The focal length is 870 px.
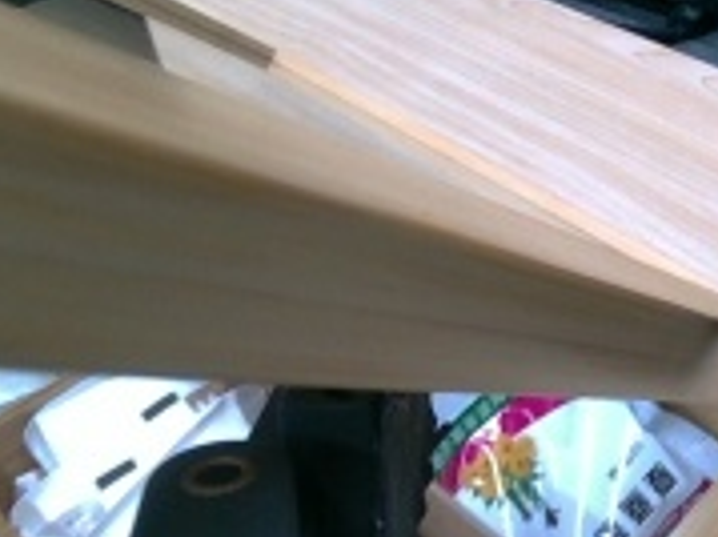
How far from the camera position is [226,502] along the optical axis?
0.068m

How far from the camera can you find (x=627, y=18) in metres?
1.645

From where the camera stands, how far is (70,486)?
22.4 centimetres

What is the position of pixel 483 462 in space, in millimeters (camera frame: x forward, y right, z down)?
(212, 31, 48)

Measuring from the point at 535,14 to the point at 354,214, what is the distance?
47.5 centimetres

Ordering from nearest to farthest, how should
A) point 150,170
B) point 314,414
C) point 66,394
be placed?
point 150,170
point 314,414
point 66,394

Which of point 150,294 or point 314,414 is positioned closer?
point 150,294

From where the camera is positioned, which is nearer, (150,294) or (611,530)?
(150,294)

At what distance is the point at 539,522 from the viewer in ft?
0.672

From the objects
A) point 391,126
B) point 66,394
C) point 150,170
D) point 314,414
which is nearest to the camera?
point 150,170

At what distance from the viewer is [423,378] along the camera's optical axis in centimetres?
7.1

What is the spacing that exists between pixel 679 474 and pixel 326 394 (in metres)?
0.159

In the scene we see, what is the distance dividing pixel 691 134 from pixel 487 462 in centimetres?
24.8

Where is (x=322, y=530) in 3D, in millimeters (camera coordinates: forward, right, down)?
(75, -3, 22)

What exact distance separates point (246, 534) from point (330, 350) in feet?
0.047

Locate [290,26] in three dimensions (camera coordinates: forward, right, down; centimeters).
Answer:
(51.8, -3.7, -14.1)

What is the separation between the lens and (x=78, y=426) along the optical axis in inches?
9.09

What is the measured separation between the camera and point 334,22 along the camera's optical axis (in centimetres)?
51.5

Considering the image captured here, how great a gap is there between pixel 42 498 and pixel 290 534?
17.4cm

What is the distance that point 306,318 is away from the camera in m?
0.060

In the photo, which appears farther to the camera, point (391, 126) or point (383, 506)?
point (391, 126)

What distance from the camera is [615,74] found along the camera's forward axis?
1.444 ft

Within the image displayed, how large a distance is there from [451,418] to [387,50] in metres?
0.315
